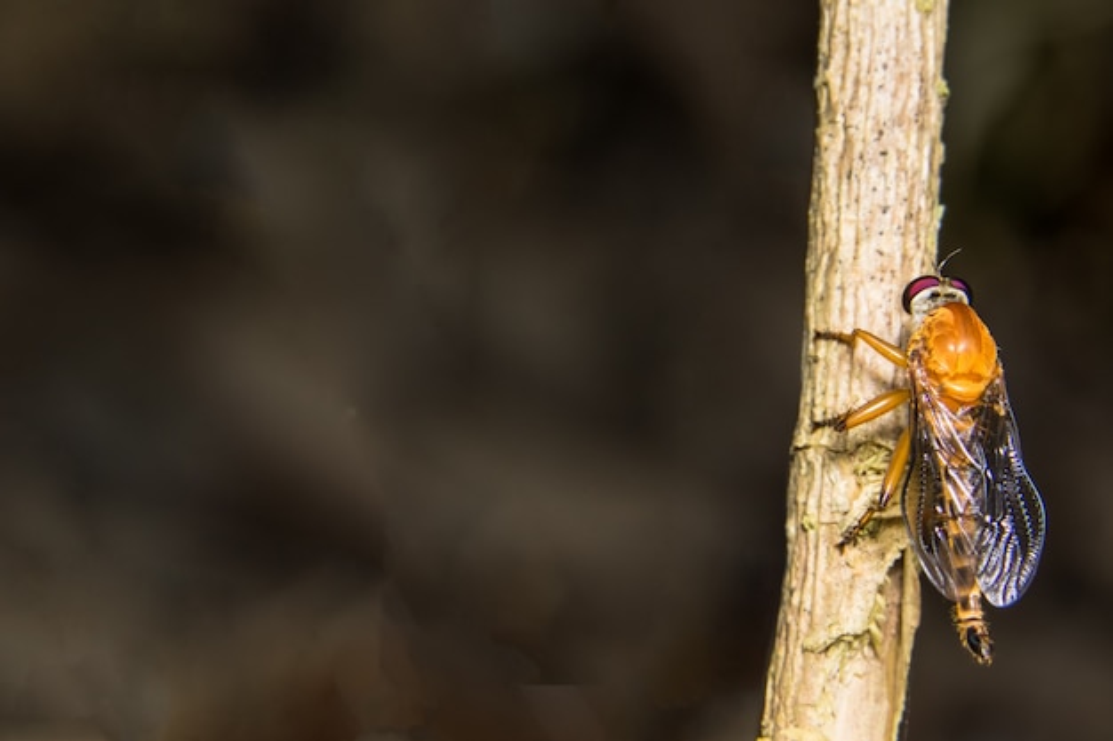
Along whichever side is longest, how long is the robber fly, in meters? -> around 0.019 metres
